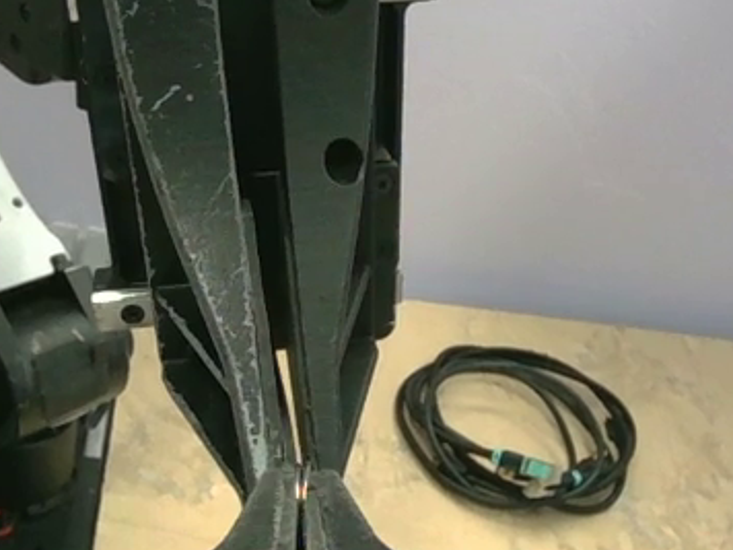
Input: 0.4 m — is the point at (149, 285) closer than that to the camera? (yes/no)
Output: Yes.
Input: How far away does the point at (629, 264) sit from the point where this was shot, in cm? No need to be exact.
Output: 84 cm.
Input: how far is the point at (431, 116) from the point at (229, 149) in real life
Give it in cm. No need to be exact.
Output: 57 cm.
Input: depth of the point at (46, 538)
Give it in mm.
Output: 487 mm.
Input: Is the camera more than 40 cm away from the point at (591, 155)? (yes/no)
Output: Yes.
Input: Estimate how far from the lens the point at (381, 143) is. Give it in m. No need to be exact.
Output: 0.22 m.
